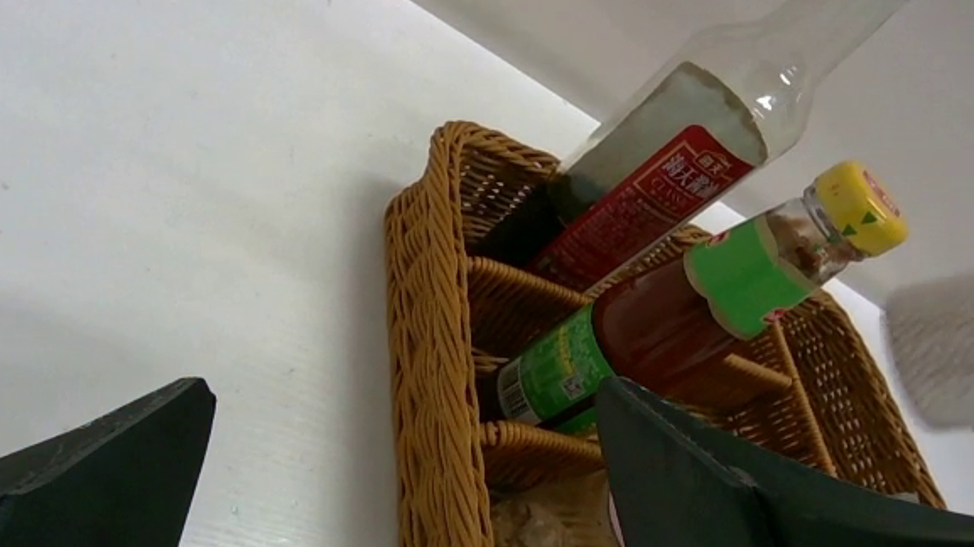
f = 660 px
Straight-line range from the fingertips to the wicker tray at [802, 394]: 361 mm.
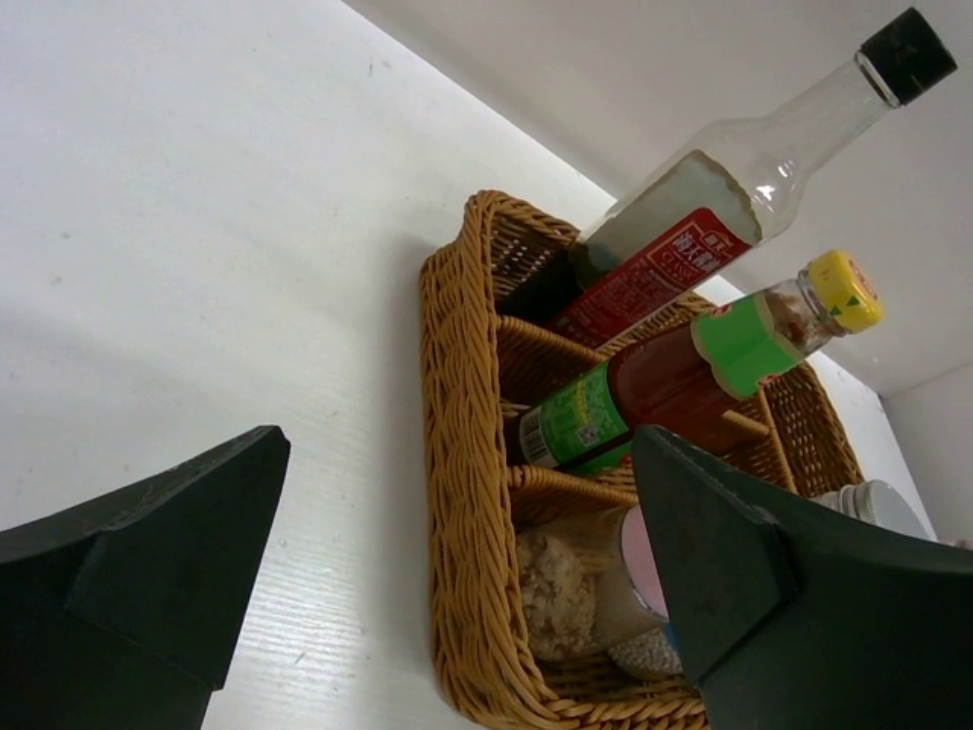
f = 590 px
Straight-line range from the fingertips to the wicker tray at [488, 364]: 135 mm.
